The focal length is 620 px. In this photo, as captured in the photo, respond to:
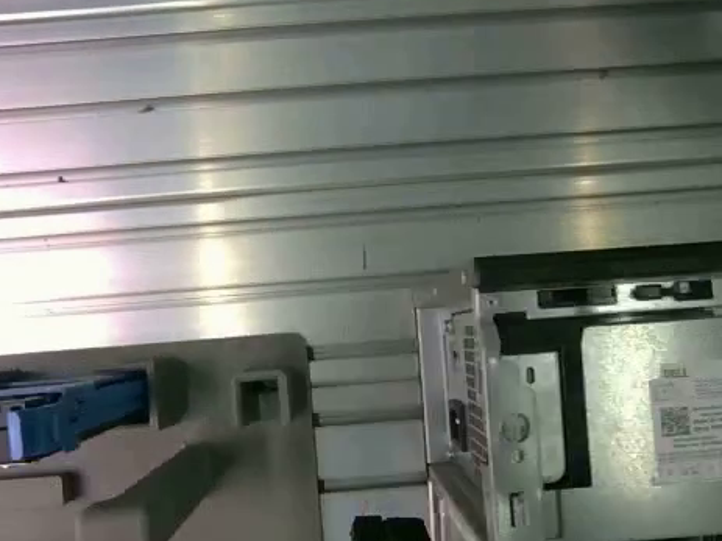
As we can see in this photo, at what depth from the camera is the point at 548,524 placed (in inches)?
8.27

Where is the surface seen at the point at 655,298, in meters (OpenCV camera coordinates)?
(0.099, 0.010, 0.210)

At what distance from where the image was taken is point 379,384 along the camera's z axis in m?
0.371

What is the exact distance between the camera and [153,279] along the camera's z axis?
37.3 cm

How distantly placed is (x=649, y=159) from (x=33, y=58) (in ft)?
1.274

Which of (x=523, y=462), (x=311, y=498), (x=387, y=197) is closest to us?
(x=523, y=462)

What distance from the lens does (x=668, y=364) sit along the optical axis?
217 millimetres

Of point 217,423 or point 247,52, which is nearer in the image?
point 217,423

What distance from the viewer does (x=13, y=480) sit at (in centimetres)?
33.9

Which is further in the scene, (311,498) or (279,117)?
(279,117)

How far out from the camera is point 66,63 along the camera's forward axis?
385 mm

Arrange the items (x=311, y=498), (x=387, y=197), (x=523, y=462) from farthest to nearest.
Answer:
(x=387, y=197) → (x=311, y=498) → (x=523, y=462)

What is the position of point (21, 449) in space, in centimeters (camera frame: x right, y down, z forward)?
(-11.4, 6.0, 20.1)

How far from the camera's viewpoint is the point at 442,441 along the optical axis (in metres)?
0.355

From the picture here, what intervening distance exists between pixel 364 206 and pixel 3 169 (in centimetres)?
22.3

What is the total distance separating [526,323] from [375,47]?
0.810 feet

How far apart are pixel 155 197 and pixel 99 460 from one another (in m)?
0.160

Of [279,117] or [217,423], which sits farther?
[279,117]

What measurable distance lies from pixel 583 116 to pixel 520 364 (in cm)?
24.4

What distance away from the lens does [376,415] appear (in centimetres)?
36.9

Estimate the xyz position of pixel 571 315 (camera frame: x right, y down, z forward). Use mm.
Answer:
(71, 15, 209)

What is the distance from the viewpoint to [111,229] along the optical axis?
14.78 inches

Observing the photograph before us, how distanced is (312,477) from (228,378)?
0.077 meters
